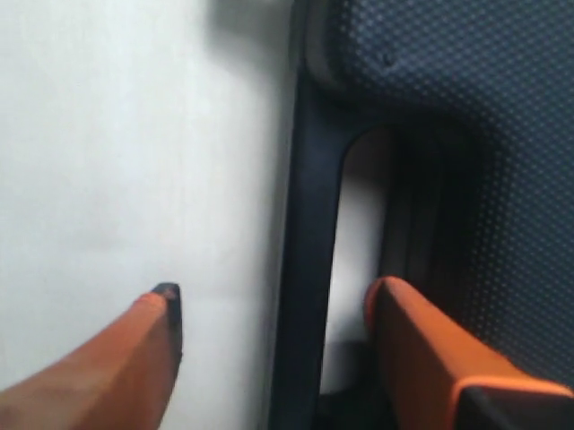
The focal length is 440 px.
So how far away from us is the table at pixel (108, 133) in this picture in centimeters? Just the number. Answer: 13.5
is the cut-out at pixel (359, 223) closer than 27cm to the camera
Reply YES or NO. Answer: YES.
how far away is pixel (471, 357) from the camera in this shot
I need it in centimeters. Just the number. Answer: 8.0
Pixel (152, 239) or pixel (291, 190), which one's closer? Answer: pixel (291, 190)
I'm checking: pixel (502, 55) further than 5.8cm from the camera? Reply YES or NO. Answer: YES.
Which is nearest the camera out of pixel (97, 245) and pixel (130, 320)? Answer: pixel (130, 320)
